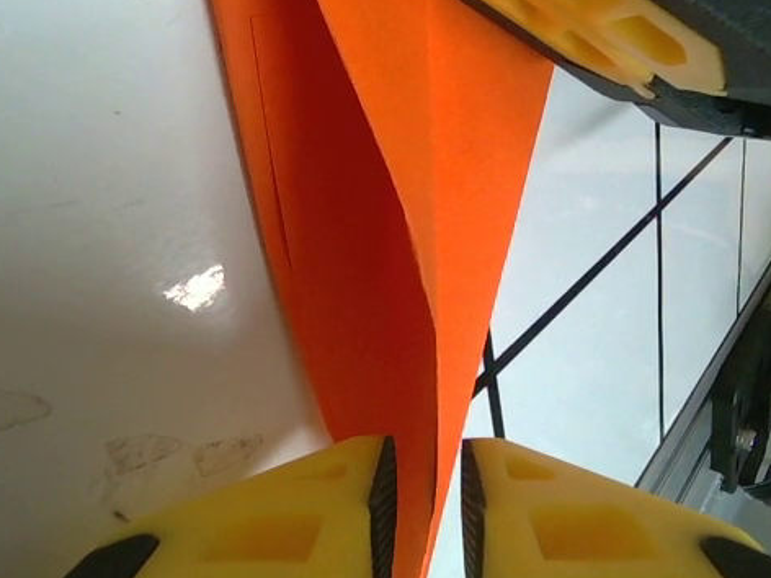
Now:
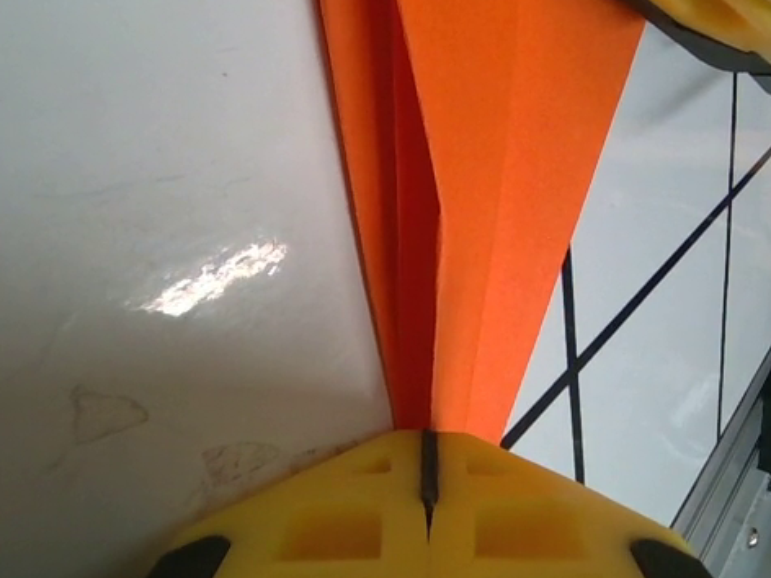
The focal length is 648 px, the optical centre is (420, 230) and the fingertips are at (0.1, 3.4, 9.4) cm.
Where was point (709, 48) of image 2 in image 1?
[595, 80]
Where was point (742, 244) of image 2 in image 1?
[680, 248]
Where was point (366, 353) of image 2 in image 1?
[276, 353]
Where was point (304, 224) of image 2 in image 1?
[204, 239]
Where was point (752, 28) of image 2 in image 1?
[618, 66]
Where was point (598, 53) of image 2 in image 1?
[513, 79]
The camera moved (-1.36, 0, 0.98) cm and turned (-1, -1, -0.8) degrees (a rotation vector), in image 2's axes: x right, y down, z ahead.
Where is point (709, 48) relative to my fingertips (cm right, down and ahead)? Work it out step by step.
In image 1: (595, 80)
Lens distortion: small
Without the rotation = (595, 80) rotated by (1, 1, 0.8) degrees = (610, 70)
Parallax in x = 610 − 709 = -99 px
Pixels from centre = 610 − 420 = 190 px
Depth = (focal length × move right − pixels from centre × move ahead) ÷ parallax = (648 × (-1.36) − 190 × 0.98) ÷ (-99) = (-881.28 − 186.2) ÷ (-99) = -1067.48 ÷ (-99) = 10.8 cm
Right of the camera = (x − centre x) × depth ÷ focal length = (709 − 420) × 10.8 ÷ 648 = 4.8 cm
Down from the camera = (y − centre y) × depth ÷ focal length = (48 − 230) × 10.8 ÷ 648 = -3.0 cm
From the fingertips = (right, down, depth) − fingertips = (4.8, -3.0, 10.8) − (0.1, 3.4, 9.4) = (4.7, -6.4, 1.4) cm
Between the fingers? no
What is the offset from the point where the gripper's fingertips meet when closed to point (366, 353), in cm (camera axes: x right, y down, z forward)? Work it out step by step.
In image 1: (276, 353)
Lens distortion: small
Without the rotation = (276, 353) rotated by (1, 1, 0.8) degrees = (287, 339)
Parallax in x = 287 − 366 = -79 px
Pixels from centre = 287 − 420 = -133 px
Depth = (focal length × move right − pixels from centre × move ahead) ÷ parallax = (648 × (-1.36) − (-133) × 0.98) ÷ (-79) = (-881.28 − (-130.34)) ÷ (-79) = -750.94 ÷ (-79) = 9.5 cm
Right of the camera = (x − centre x) × depth ÷ focal length = (366 − 420) × 9.5 ÷ 648 = -0.8 cm
Down from the camera = (y − centre y) × depth ÷ focal length = (353 − 230) × 9.5 ÷ 648 = 1.8 cm
From the fingertips = (right, down, depth) − fingertips = (-0.8, 1.8, 9.5) − (0.1, 3.4, 9.4) = (-0.9, -1.6, 0.1) cm
Between the fingers? maybe
